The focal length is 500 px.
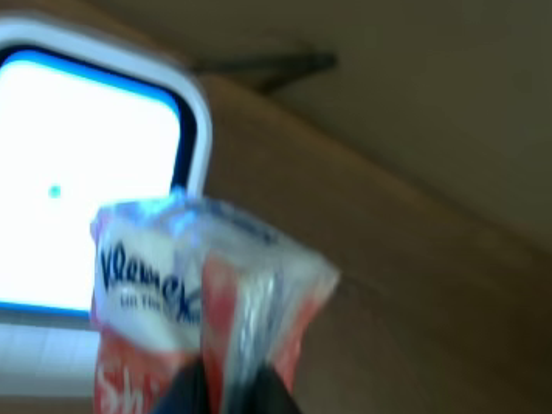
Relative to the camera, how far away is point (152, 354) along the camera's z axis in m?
0.102

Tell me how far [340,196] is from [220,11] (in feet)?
0.459

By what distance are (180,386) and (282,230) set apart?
0.222 meters

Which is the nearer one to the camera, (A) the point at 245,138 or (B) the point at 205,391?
(B) the point at 205,391

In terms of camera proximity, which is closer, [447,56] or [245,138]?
[447,56]

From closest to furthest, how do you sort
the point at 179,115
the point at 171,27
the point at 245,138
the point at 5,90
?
1. the point at 5,90
2. the point at 179,115
3. the point at 171,27
4. the point at 245,138

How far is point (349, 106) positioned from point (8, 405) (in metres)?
0.244

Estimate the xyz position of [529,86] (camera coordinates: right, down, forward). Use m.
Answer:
(0.131, -0.063, 0.273)

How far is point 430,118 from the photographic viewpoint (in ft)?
1.029

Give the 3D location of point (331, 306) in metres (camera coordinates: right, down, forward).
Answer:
(0.032, 0.060, 0.307)

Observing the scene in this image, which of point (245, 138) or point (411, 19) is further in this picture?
point (245, 138)

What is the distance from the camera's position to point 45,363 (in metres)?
0.158

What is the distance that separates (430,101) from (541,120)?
6.2 centimetres

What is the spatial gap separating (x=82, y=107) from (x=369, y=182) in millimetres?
235

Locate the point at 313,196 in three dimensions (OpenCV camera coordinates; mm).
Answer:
(23, -7, 322)

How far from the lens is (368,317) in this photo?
12.67 inches

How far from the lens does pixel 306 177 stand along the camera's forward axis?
1.059 ft

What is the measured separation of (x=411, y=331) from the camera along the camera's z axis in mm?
340

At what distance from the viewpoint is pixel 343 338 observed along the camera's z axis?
306 millimetres

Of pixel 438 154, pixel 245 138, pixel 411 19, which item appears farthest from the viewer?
pixel 438 154

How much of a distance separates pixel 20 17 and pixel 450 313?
32.8cm

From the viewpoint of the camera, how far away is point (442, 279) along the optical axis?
1.219 feet

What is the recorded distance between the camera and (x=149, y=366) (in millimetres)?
103
